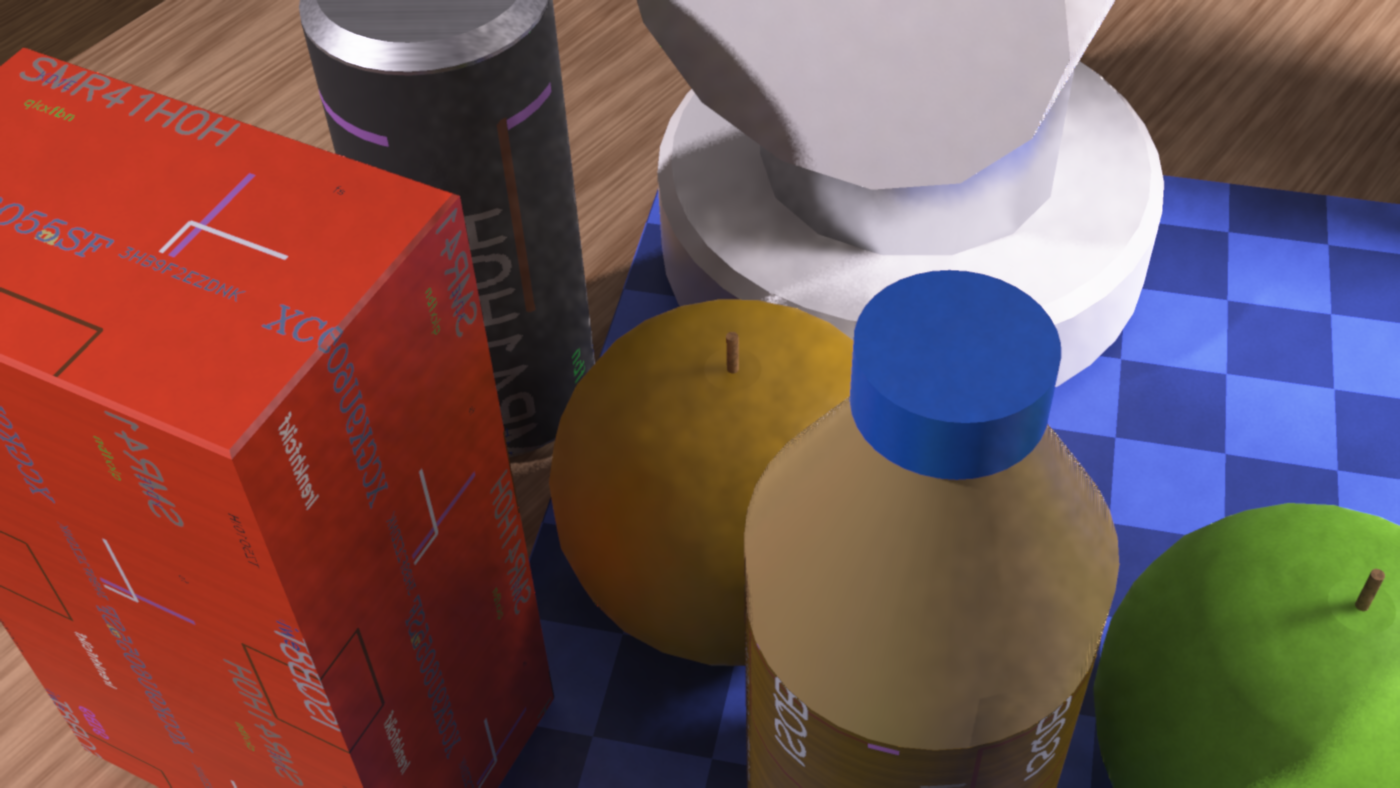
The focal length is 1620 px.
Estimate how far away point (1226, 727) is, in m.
0.297
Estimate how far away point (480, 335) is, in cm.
28.1
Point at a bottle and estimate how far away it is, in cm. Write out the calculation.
Position in the image: (927, 559)
Opposite edges: (745, 529), (1114, 529)
Apparent size = 1114 - 745 = 369 px
Actual size ≈ 6.1 cm
Depth = focal length * actual size / apparent size = 1620 * 6.1 / 369 = 26.8 cm
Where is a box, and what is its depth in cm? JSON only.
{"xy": [251, 453], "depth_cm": 22.8}
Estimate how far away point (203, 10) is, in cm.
55.9
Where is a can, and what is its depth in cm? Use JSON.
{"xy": [484, 146], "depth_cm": 34.4}
